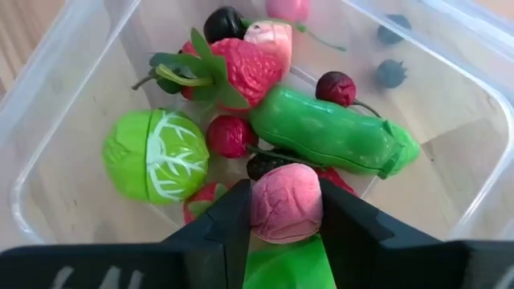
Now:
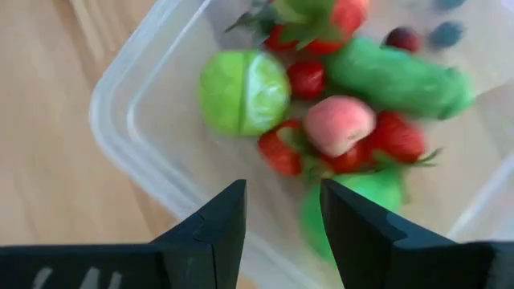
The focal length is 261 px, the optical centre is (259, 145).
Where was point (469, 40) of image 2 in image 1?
[415, 80]
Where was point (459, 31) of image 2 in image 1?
[402, 73]
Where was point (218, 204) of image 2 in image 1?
on the gripper
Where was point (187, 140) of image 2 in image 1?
[113, 198]
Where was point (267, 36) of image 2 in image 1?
[179, 91]
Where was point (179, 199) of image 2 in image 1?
hidden
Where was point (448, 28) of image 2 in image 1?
[390, 69]
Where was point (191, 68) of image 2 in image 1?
[115, 119]
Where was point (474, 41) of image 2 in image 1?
[420, 80]
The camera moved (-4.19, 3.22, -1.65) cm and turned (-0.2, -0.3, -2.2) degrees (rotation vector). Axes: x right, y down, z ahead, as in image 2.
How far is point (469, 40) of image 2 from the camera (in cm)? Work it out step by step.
In image 1: (415, 80)
Lens distortion: small
Without the rotation = (415, 80) rotated by (0.2, 0.3, 2.2) degrees = (419, 85)
Shift in x = 419 − 469 = -50 px
Pixels from centre = 419 − 259 = 160 px
Depth = (focal length × move right − pixels from centre × move ahead) / shift = (261 × (-4.19) − 160 × (-1.65)) / (-50) = (-1093.59 − (-264)) / (-50) = -829.59 / (-50) = 16.6 cm
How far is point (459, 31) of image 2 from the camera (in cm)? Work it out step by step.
In image 1: (402, 73)
Lens distortion: small
Without the rotation = (402, 73) rotated by (0.2, 0.3, 2.2) degrees = (407, 77)
Shift in x = 407 − 459 = -52 px
Pixels from centre = 407 − 259 = 148 px
Depth = (focal length × move right − pixels from centre × move ahead) / shift = (261 × (-4.19) − 148 × (-1.65)) / (-52) = (-1093.59 − (-244.2)) / (-52) = -849.39 / (-52) = 16.3 cm
